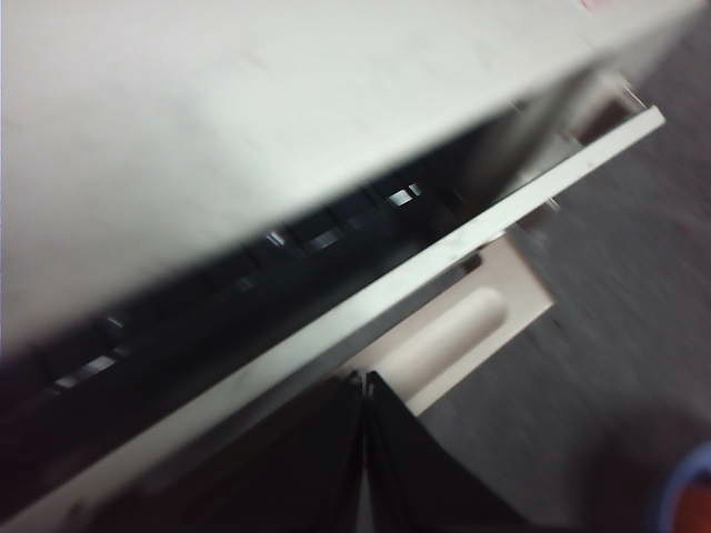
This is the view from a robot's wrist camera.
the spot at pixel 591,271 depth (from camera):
381 millimeters.
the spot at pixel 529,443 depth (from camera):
316 millimeters.
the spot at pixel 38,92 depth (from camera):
128 millimeters.
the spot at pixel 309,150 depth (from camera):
134 millimeters.
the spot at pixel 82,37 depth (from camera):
139 millimeters.
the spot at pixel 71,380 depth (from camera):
151 millimeters.
